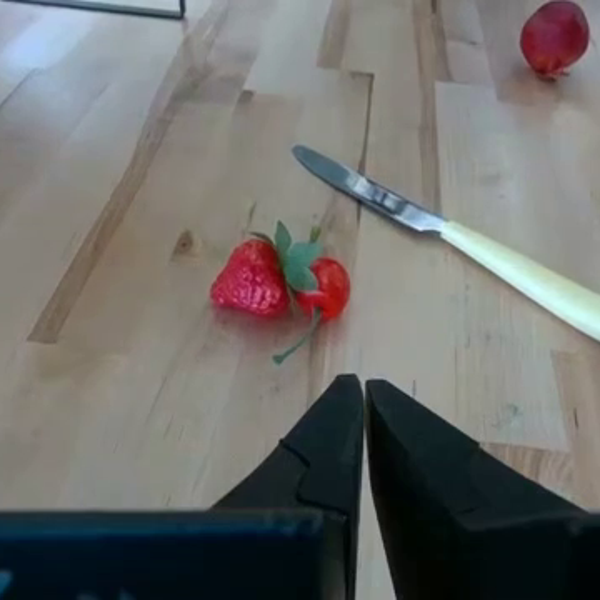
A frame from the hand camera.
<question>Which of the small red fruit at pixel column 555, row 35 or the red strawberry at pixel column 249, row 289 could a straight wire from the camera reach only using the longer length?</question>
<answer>the small red fruit</answer>
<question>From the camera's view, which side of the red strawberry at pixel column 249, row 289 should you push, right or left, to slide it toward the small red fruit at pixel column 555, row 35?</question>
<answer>left</answer>
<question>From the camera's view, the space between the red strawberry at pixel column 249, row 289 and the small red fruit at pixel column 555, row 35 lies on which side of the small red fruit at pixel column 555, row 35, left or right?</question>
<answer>left</answer>
